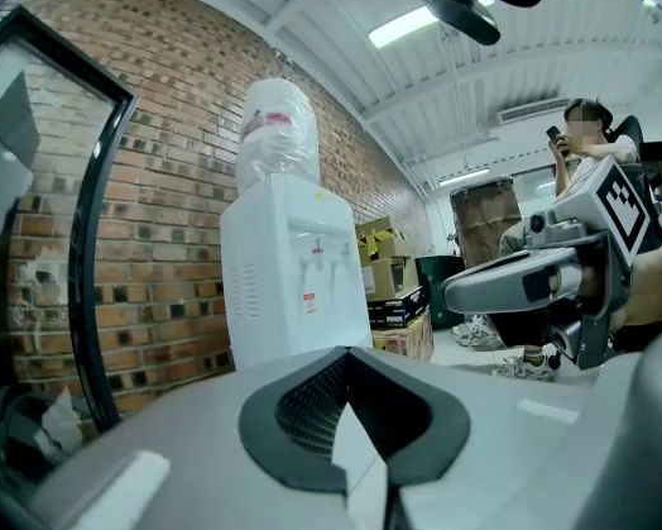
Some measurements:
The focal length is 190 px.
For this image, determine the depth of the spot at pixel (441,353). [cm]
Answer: 110.1cm
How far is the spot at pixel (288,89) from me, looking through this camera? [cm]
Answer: 48.7cm
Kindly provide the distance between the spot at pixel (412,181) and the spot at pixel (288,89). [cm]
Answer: 405.9cm
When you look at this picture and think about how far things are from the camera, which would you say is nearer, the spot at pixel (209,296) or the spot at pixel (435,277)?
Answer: the spot at pixel (209,296)
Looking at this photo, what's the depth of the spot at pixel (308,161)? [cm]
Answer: 50.2cm
